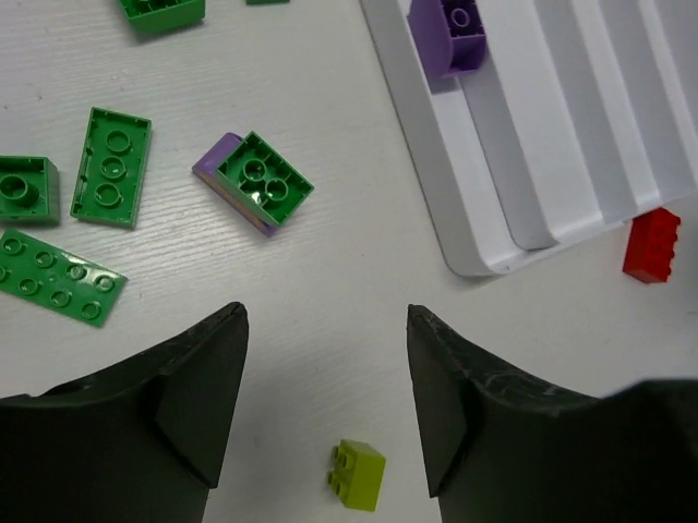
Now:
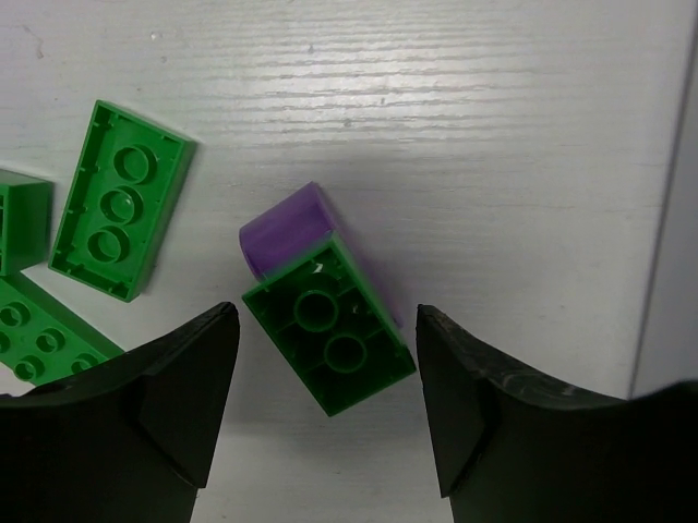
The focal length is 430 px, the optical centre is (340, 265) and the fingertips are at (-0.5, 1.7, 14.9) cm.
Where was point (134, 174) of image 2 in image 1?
[119, 149]
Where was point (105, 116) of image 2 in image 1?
[97, 116]
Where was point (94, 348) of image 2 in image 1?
[108, 267]
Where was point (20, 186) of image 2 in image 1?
[50, 162]
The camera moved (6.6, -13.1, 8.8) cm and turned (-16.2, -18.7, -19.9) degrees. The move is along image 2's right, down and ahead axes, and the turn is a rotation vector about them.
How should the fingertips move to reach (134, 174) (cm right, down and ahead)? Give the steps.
Match in image 1: (119, 149)
Lens distortion: small
With the camera's turn undone = (119, 149) rotated by (16.2, 18.7, 19.9) degrees = (330, -27)
Shift in y = -27 - 174 = -201 px
Pixels from centre = -27 - 265 = -292 px
Depth = (focal length * move down - pixels from centre * move ahead) / shift = (430 * (-13.1) - (-292) * 8.8) / (-201) = (-5633 - (-2569.6)) / (-201) = -3063.4 / (-201) = 15.2 cm
Right of the camera = (x - centre x) * depth / focal length = (134 - 340) * 15.2 / 430 = -7.3 cm
Down from the camera = (y - centre y) * depth / focal length = (174 - 265) * 15.2 / 430 = -3.2 cm
From the fingertips = (right, down, depth) - fingertips = (-7.3, -3.2, 15.2) - (-0.5, 1.7, 14.9) = (-6.8, -4.9, 0.3) cm
Between the fingers? no
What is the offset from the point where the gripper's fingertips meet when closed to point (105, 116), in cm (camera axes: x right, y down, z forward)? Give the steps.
Match in image 1: (97, 116)
Lens distortion: small
With the camera's turn undone = (97, 116) rotated by (16.2, 18.7, 19.9) degrees = (319, -71)
Shift in x = 319 - 105 = 214 px
Pixels from centre = 319 - 340 = -21 px
Depth = (focal length * move right - pixels from centre * move ahead) / shift = (430 * 6.6 - (-21) * 8.8) / 214 = (2838 - (-184.8)) / 214 = 3022.8 / 214 = 14.1 cm
Right of the camera = (x - centre x) * depth / focal length = (105 - 340) * 14.1 / 430 = -7.7 cm
Down from the camera = (y - centre y) * depth / focal length = (116 - 265) * 14.1 / 430 = -4.9 cm
From the fingertips = (right, down, depth) - fingertips = (-7.7, -4.9, 14.1) - (-0.5, 1.7, 14.9) = (-7.2, -6.6, -0.8) cm
Between the fingers? no
